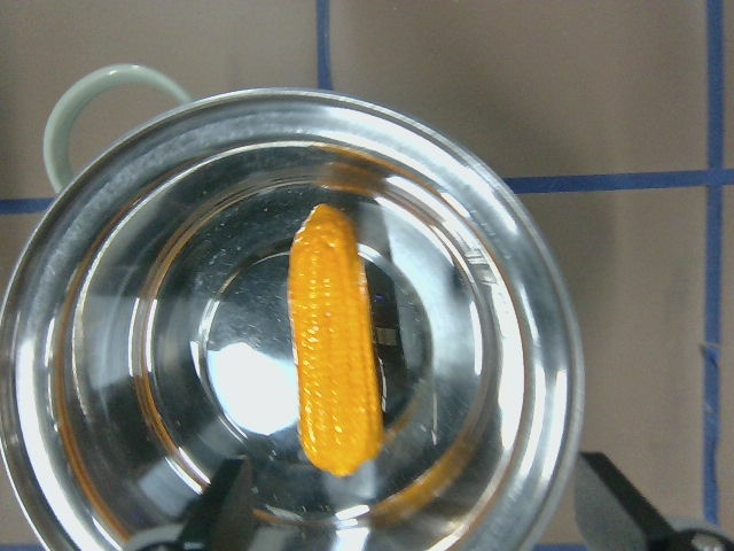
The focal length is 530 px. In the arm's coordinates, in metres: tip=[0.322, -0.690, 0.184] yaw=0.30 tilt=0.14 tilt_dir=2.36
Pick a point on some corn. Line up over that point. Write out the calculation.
Corn: pixel (340, 425)
Spot straight below the gripper: (408, 387)
Error right in the image ≈ -0.033 m
Error up in the image ≈ -0.009 m
Image right, in the arm's axes = (cos(yaw), sin(yaw)) = (cos(0.30), sin(0.30)) = (0.955, 0.296)
Image up, in the arm's axes = (-sin(yaw), cos(yaw)) = (-0.296, 0.955)
Move = error right × image right + error up × image up = -0.033 × (0.955, 0.296) + (-0.009) × (-0.296, 0.955) = (-0.029, -0.018) m
New position = tip + move = (0.322, -0.690) + (-0.029, -0.018) = (0.293, -0.708) m
Length of the move = √((-0.029)² + (-0.018)²) = 0.034 m
Already lined up (within 0.02 m)? 0.034 ≥ 0.02, so no
